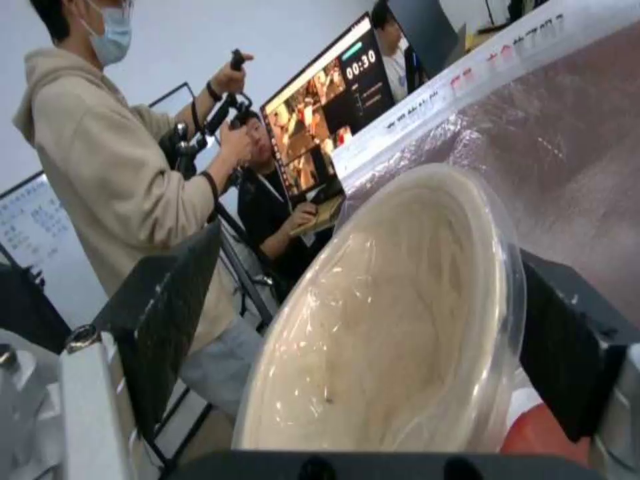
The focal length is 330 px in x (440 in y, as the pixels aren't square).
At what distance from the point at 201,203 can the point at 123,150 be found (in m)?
0.224

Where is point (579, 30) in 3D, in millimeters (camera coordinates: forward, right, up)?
(226, 181, 111)

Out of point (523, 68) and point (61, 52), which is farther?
point (61, 52)

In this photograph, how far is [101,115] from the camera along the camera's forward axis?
759mm

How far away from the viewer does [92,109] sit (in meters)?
0.749

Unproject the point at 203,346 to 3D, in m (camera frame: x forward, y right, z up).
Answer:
(0.997, -0.360, -0.242)

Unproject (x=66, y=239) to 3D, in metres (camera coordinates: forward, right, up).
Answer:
(1.968, -1.561, 0.012)

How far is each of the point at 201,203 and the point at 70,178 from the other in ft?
1.028

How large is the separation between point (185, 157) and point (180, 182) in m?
0.159

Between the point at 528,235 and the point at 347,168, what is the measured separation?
0.605 feet

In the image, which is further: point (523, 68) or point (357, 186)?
point (357, 186)

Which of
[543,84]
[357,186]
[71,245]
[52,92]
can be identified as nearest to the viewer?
[543,84]

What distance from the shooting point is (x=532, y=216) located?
1.017 ft

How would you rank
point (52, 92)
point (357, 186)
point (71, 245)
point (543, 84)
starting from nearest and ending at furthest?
point (543, 84) → point (357, 186) → point (52, 92) → point (71, 245)

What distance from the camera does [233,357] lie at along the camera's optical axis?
1.050 meters

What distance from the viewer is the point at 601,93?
0.766 ft

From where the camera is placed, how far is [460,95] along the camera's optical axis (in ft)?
0.974

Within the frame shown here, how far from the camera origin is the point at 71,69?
770 mm

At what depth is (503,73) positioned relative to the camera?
27.2 cm

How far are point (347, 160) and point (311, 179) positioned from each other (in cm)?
123.7

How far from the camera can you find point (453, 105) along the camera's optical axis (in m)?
0.301

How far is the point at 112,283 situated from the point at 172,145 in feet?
1.212

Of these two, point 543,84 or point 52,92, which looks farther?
point 52,92
